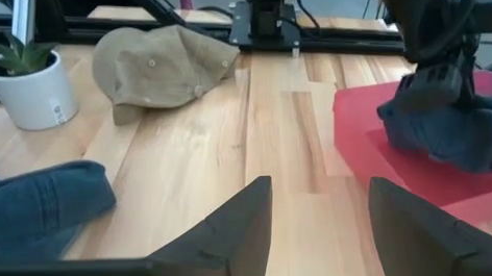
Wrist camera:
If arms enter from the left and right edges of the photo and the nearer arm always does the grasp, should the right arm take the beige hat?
no
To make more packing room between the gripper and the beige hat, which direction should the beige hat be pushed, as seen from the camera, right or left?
left
